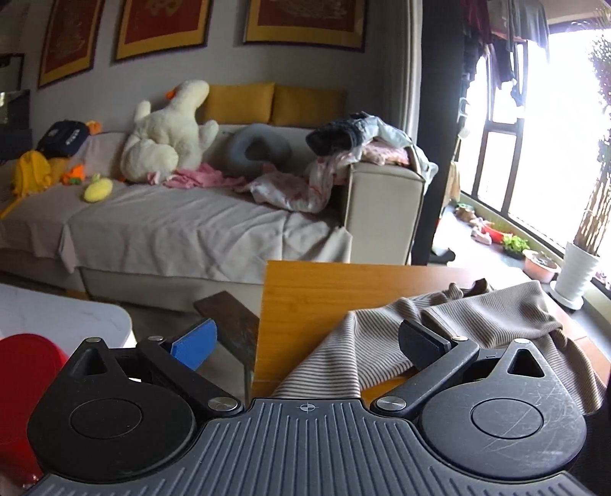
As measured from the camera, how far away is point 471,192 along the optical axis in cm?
326.3

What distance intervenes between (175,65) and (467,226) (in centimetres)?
298.5

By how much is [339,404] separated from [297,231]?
0.825 meters

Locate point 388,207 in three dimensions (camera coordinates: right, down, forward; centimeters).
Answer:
(25.3, -13.6, 84.1)

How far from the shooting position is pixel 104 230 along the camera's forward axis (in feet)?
2.814

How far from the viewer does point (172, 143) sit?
3.926 feet

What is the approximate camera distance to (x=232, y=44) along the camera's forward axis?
128.6cm

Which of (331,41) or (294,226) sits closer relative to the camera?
(294,226)

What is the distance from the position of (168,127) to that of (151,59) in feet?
2.206

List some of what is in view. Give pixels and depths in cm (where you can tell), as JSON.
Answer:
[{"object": "long grey sofa", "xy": [183, 229], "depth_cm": 86.2}, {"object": "potted plant", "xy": [581, 251]}, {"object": "white plush duck", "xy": [168, 129], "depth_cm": 117.0}]

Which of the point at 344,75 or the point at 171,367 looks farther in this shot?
the point at 344,75

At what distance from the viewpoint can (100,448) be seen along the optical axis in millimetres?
36

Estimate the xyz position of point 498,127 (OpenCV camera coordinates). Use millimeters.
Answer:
(2232, -1444, 2521)

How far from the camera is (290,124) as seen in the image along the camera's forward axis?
4.617 ft

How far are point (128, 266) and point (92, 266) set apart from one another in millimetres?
196

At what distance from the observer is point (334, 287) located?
444 mm

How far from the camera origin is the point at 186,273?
3.010ft

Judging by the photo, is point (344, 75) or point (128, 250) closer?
point (128, 250)
